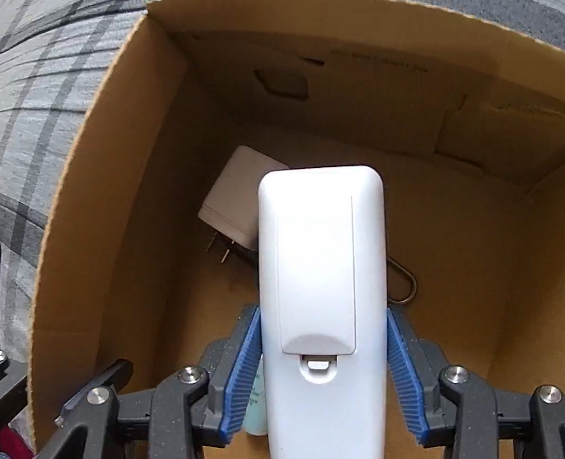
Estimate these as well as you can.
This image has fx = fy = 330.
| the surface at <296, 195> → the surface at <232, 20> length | 81 mm. |
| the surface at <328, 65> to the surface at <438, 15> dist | 59 mm. |
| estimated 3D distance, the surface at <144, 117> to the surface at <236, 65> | 54 mm. |
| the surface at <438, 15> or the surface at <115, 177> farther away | The surface at <115, 177>. |
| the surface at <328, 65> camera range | 130 mm. |
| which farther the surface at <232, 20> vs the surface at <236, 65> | The surface at <236, 65>. |
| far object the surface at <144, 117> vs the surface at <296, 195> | The surface at <144, 117>. |
